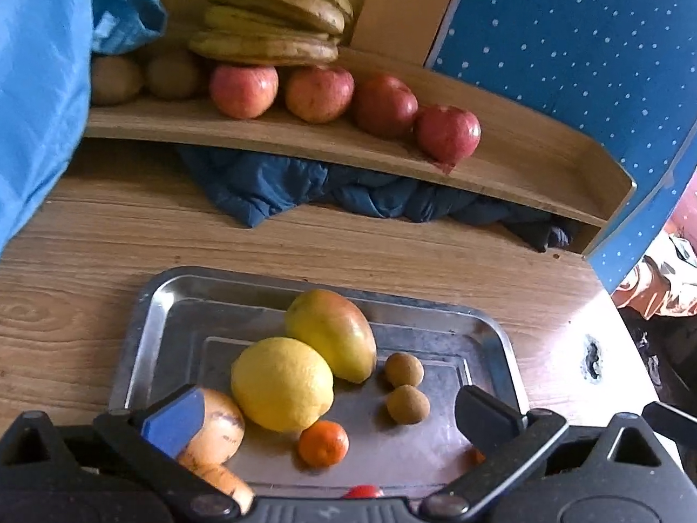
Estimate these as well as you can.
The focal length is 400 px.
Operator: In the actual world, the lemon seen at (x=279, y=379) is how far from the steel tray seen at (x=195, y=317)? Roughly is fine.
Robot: The real-world distance between the lemon seen at (x=279, y=379) and the steel tray seen at (x=195, y=317) is approximately 4in.
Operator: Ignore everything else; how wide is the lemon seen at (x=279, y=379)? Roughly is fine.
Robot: The estimated width of the lemon seen at (x=279, y=379) is 2in.
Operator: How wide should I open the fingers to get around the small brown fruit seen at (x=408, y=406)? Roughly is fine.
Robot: The small brown fruit seen at (x=408, y=406) is roughly 1in across.
